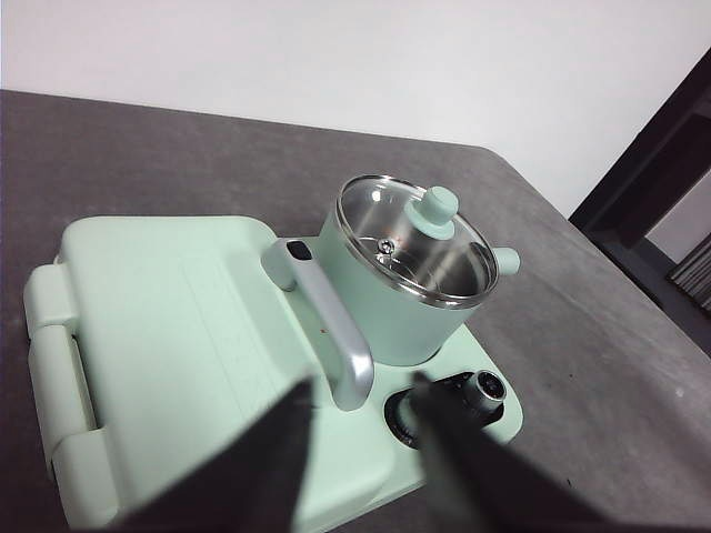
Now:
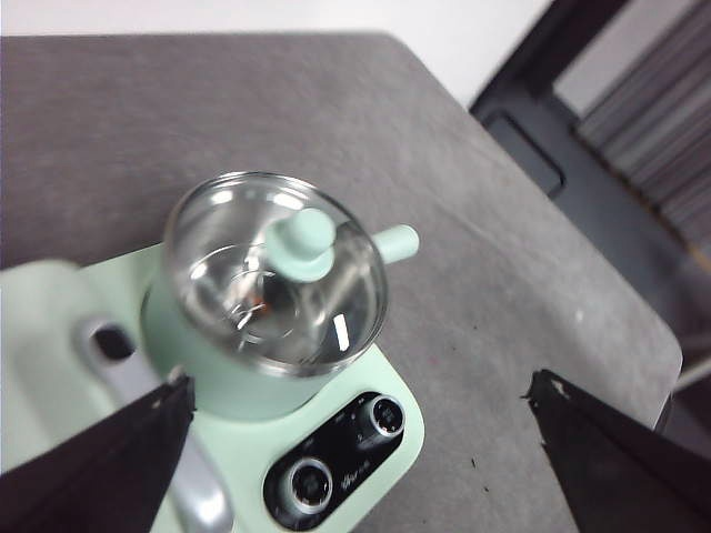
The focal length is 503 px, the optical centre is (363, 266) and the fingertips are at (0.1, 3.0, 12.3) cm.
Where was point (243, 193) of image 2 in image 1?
[386, 198]
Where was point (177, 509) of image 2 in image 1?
[329, 373]
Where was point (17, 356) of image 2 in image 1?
[230, 260]
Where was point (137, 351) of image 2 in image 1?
[314, 260]
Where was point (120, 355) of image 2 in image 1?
[303, 258]
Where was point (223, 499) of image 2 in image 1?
[369, 361]
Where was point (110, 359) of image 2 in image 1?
[297, 259]
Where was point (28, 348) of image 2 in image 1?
[236, 256]
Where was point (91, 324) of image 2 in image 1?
[284, 240]
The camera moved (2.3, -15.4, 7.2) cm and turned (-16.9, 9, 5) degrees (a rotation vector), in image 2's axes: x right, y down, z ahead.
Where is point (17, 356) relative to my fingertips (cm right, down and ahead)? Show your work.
In image 1: (230, 260)
Lens distortion: small
Corrected for the turn = (230, 260) rotated by (16.9, -9, -5) degrees = (125, 119)
Parallax in y = 119 - 356 = -237 px
Pixels from centre = 119 - 266 = -147 px
Depth = (focal length * move down - pixels from centre * move ahead) / parallax = (503 * (-15.4) - (-147) * 7.2) / (-237) = (-7746.2 - (-1058.4)) / (-237) = -6687.8 / (-237) = 28.2 cm
Right of the camera = (x - centre x) * depth / focal length = (17 - 363) * 28.2 / 503 = -19.4 cm
Down from the camera = (y - centre y) * depth / focal length = (356 - 266) * 28.2 / 503 = 5.0 cm
From the fingertips = (right, down, depth) - fingertips = (-19.4, 5.0, 28.2) - (0.1, 3.0, 12.3) = (-19.5, 2.0, 15.9) cm
Between the fingers? no
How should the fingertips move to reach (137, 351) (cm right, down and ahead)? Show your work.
In image 1: (314, 260)
Lens distortion: small
Corrected for the turn = (314, 260) rotated by (16.9, -9, -5) degrees = (220, 112)
Parallax in y = 112 - 351 = -239 px
Pixels from centre = 112 - 266 = -154 px
Depth = (focal length * move down - pixels from centre * move ahead) / parallax = (503 * (-15.4) - (-154) * 7.2) / (-239) = (-7746.2 - (-1108.8)) / (-239) = -6637.4 / (-239) = 27.8 cm
Right of the camera = (x - centre x) * depth / focal length = (137 - 363) * 27.8 / 503 = -12.5 cm
Down from the camera = (y - centre y) * depth / focal length = (351 - 266) * 27.8 / 503 = 4.7 cm
From the fingertips = (right, down, depth) - fingertips = (-12.5, 4.7, 27.8) - (0.1, 3.0, 12.3) = (-12.6, 1.7, 15.5) cm
Between the fingers? no
